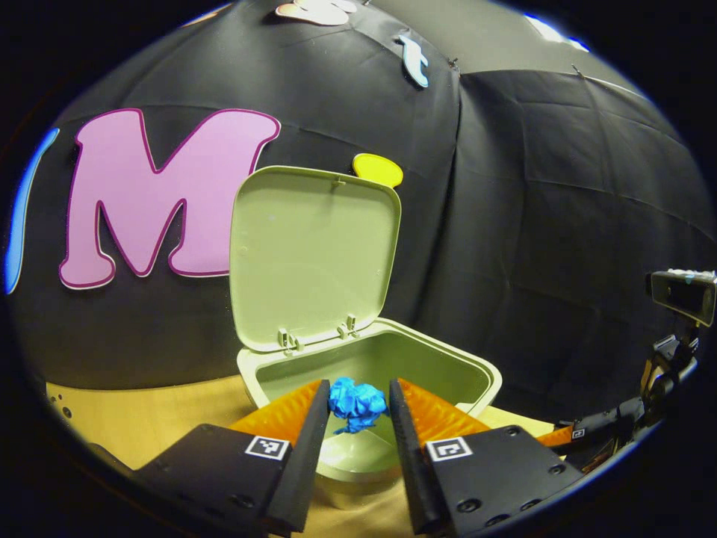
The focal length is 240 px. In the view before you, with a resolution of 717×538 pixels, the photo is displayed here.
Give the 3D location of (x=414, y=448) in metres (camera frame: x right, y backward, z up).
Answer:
(0.021, -0.062, -0.074)

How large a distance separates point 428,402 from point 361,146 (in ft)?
1.64

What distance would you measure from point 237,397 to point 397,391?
466 millimetres

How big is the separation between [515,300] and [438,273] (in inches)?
10.04

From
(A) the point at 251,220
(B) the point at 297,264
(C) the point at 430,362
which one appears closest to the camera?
(A) the point at 251,220

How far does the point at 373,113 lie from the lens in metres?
0.43

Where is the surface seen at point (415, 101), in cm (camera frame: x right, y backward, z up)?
(15.6, -48.7, 51.8)

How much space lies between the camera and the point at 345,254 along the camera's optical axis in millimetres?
248

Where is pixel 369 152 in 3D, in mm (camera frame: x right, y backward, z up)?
(24, -459, 286)

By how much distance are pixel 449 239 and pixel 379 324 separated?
0.48 metres

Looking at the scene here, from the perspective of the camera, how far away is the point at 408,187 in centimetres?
56.5

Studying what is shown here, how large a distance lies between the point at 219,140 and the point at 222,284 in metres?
0.26

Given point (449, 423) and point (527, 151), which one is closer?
point (449, 423)

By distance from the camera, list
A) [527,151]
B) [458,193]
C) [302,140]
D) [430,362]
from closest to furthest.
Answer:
1. [430,362]
2. [302,140]
3. [527,151]
4. [458,193]

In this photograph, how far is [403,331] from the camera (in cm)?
27.6

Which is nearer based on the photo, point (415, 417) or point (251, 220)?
point (415, 417)

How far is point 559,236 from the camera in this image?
19.38 inches

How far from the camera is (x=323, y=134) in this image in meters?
0.38

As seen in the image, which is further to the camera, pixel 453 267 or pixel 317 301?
pixel 453 267

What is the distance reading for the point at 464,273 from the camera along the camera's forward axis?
25.28 inches

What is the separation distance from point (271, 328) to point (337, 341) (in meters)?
0.08

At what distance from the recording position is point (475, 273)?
0.62m

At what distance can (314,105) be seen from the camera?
341mm
